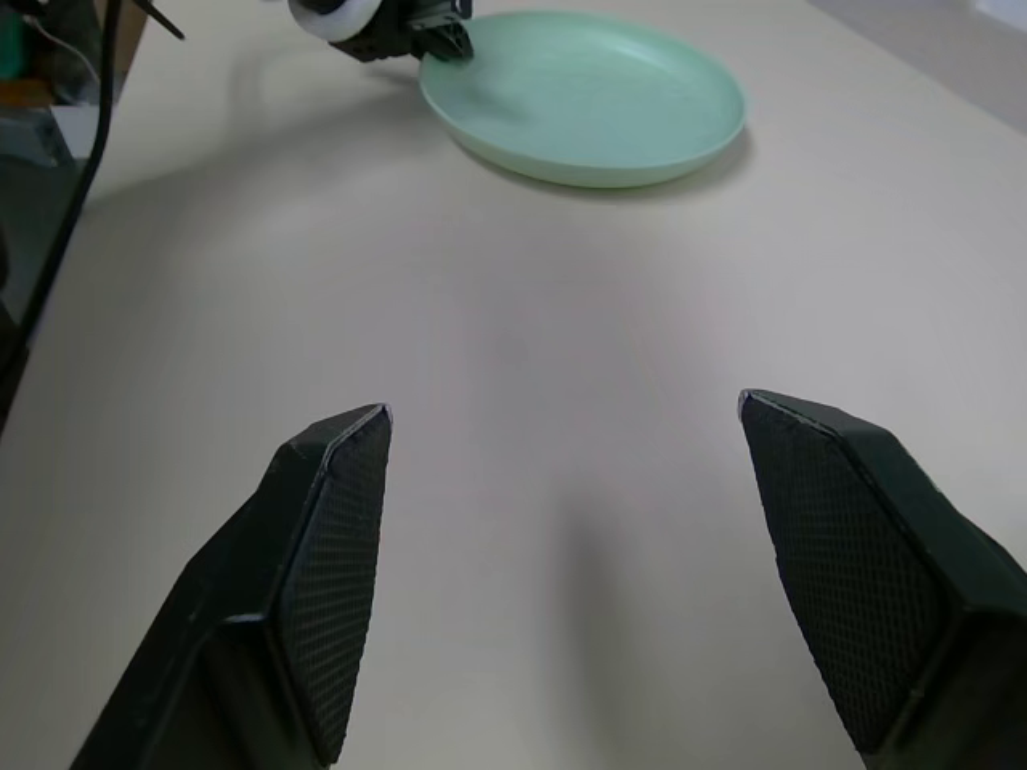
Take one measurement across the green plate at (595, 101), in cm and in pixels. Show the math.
Physical size ≈ 19.0 cm
Opposite edges: (421, 80), (743, 120)
Size in the image = √((743 - 421)² + (120 - 80)²) = 324 px
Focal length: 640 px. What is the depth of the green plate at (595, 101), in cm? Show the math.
Distance = focal length · physical size / size in the image = 640 · 19.0 / 324 = 37.5 cm
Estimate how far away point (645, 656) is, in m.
0.17
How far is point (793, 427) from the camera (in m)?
0.08
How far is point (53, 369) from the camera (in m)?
0.25
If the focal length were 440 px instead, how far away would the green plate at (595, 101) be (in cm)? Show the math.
Distance = focal length · physical size / size in the image = 440 · 19.0 / 324 = 25.8 cm
